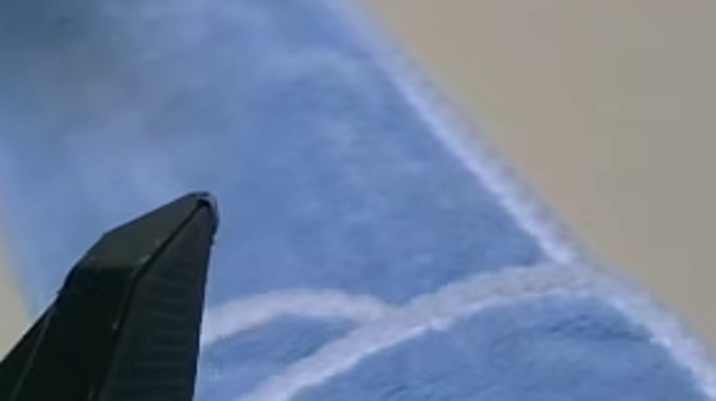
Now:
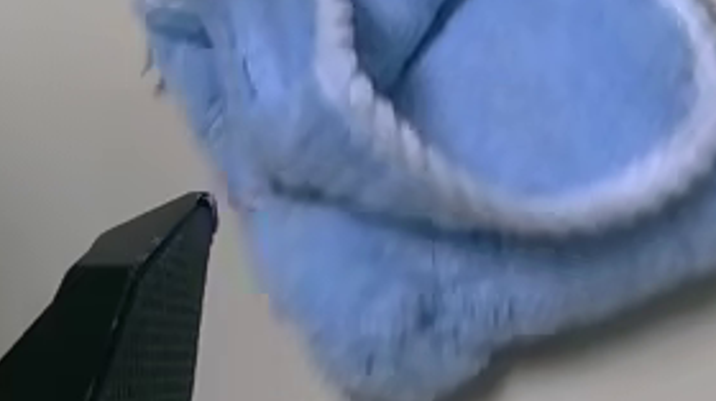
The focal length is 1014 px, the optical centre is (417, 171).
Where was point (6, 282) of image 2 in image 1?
out of view
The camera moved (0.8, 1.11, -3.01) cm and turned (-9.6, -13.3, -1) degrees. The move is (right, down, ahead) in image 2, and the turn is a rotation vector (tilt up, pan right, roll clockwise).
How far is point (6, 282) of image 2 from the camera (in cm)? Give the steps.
In image 1: out of view, so can't triangulate
Depth ≈ 26.9 cm
